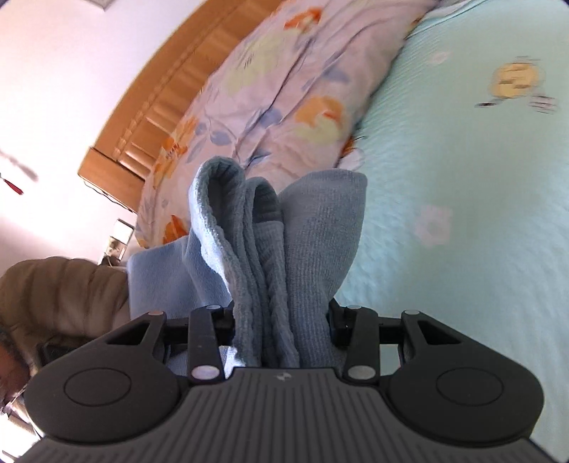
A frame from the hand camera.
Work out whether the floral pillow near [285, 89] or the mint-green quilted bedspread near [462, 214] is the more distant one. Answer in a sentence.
Seen from the camera, of the floral pillow near [285, 89] and the mint-green quilted bedspread near [462, 214] the further one is the floral pillow.

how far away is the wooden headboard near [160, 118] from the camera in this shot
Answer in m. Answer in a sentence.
Seen from the camera, the wooden headboard near [160, 118] lies at a depth of 0.809 m.

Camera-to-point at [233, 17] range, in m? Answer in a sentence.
Along the camera's viewing axis, the point at [233, 17] is 0.749 m out.

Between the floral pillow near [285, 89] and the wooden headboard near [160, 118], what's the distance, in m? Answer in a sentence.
The distance separating the floral pillow near [285, 89] and the wooden headboard near [160, 118] is roughly 0.575 m.

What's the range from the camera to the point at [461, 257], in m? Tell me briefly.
The point at [461, 257] sits 0.223 m from the camera.

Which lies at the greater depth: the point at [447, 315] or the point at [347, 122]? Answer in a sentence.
Comparing the point at [447, 315] with the point at [347, 122], the object at greater depth is the point at [347, 122].

